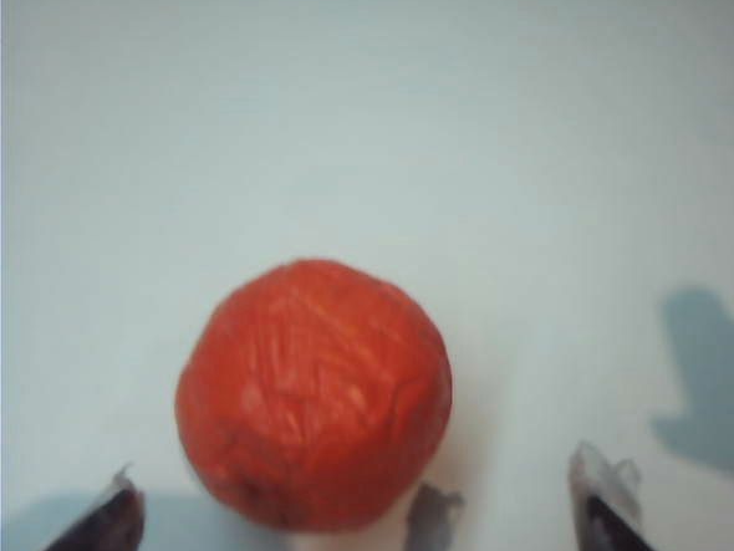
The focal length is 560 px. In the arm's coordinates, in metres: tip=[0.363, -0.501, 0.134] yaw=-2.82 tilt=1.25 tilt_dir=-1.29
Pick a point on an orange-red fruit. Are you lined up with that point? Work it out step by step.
Orange-red fruit: pixel (314, 391)
Where the gripper would land if lowered straight down: below the image
Error right in the image ≈ -0.010 m
Error up in the image ≈ 0.031 m
Image right, in the arm's axes = (cos(yaw), sin(yaw)) = (cos(-2.82), sin(-2.82)) = (-0.949, -0.316)
Image up, in the arm's axes = (-sin(yaw), cos(yaw)) = (0.316, -0.949)
Move = error right × image right + error up × image up = -0.010 × (-0.949, -0.316) + 0.031 × (0.316, -0.949) = (0.019, -0.026) m
Goal = tip + move = (0.363, -0.501) + (0.019, -0.026) = (0.382, -0.527) m
Length of the move = √(0.019² + (-0.026)²) = 0.032 m
Lined up (within 0.02 m)? 0.032 ≥ 0.02, so no
